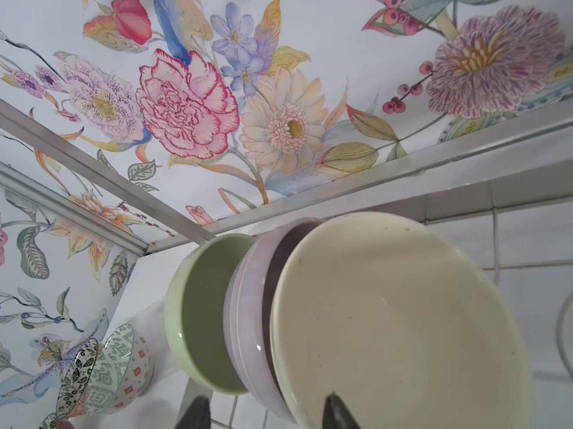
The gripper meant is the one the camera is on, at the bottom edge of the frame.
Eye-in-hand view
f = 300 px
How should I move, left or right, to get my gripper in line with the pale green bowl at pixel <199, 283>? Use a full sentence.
The pale green bowl at pixel <199, 283> lies to the gripper's left.
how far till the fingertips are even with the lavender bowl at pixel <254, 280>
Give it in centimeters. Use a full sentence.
Looking down the gripper's axis, the fingertips are behind the lavender bowl at pixel <254, 280> by 6.5 cm.
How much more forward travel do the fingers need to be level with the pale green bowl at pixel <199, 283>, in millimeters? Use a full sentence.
Measured along the approach axis, the fingertips are short of the pale green bowl at pixel <199, 283> by 110 mm.
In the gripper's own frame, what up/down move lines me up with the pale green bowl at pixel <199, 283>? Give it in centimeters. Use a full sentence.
The TCP, moving up or down in the tool frame to center on the pale green bowl at pixel <199, 283>, needs to go 2.9 cm down.
